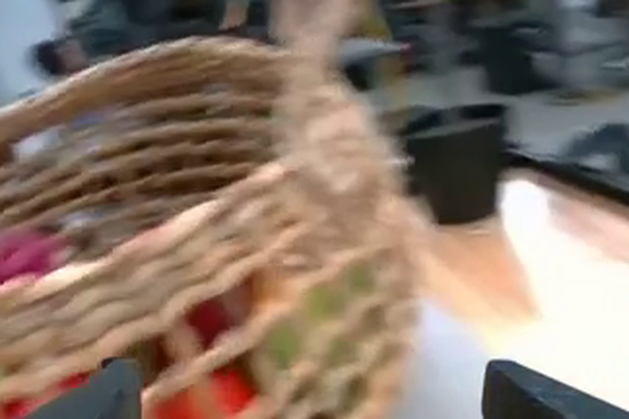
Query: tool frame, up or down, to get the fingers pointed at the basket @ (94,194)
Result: Down.
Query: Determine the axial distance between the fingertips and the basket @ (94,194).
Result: 35.8 cm.
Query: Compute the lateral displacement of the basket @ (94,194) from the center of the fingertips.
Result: 13.6 cm to the left.
